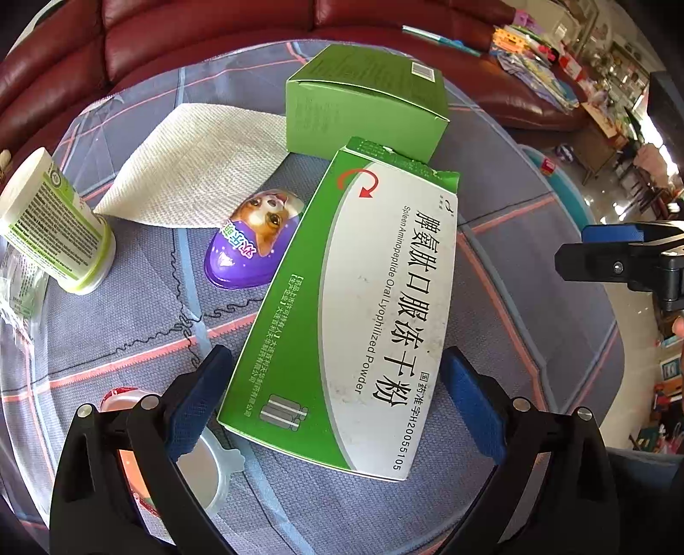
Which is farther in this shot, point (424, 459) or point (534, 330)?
point (534, 330)

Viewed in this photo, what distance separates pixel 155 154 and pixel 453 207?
21.0 centimetres

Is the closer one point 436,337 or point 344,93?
point 436,337

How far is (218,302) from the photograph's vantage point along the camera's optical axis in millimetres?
125

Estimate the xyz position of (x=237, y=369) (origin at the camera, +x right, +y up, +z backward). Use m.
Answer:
(-0.034, -0.032, -0.084)

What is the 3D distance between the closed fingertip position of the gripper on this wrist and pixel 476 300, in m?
0.088

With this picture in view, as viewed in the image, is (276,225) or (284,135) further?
(284,135)

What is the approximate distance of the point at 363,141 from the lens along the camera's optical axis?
142 mm

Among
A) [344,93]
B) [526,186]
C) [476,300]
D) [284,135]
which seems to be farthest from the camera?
[526,186]

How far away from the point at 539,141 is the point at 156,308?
149.2cm

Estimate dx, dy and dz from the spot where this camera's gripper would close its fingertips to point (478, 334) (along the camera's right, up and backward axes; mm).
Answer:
(83, 3, -2)

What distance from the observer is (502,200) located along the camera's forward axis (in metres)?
0.182

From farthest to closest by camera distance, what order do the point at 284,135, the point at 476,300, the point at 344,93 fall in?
the point at 284,135 → the point at 476,300 → the point at 344,93

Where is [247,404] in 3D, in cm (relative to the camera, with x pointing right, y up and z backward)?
(-3.0, -4.3, -7.9)

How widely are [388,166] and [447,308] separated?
3.19 inches

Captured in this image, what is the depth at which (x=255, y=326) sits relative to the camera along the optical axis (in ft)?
0.299

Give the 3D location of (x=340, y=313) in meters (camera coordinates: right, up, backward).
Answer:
(0.002, -0.013, -0.096)

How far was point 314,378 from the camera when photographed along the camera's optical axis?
0.086m

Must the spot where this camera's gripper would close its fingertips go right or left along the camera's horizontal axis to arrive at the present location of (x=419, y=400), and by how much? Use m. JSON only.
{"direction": "right", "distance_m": 0.031}

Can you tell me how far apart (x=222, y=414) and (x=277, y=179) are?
14.0 centimetres

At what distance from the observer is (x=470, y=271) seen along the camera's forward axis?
149 millimetres

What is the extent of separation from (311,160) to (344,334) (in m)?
0.131

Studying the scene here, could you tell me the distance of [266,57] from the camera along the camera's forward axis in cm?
26.1

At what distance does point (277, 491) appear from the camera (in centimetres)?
9.0

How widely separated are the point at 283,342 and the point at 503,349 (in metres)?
0.128

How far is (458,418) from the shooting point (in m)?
0.112

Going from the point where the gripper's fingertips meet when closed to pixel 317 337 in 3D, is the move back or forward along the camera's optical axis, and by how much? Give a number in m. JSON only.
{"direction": "back", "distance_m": 0.039}
